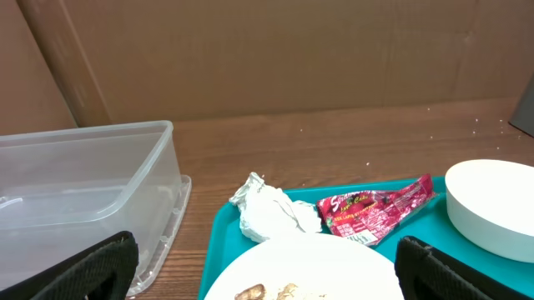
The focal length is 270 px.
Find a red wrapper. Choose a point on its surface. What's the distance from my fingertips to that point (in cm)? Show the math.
Where the fingertips would meet: pixel (265, 246), depth ≈ 9.5 cm
Red wrapper: pixel (362, 215), depth ≈ 30.3 cm
Forward = object depth − fingertip depth = 30.3 − 9.5 = 20.8 cm
Right of the fingertips ≈ 10.7 cm
Down from the fingertips ≈ 3.8 cm
Total distance = √(forward² + right² + down²) = √(20.8² + 10.7² + 3.8²) = 23.7 cm
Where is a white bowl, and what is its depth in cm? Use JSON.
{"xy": [490, 184], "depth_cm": 27.6}
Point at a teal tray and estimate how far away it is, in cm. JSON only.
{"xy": [429, 225], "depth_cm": 29.9}
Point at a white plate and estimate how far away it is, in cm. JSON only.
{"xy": [319, 262], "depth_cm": 25.6}
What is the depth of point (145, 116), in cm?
65.1
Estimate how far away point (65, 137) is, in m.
0.38
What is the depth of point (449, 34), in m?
0.51
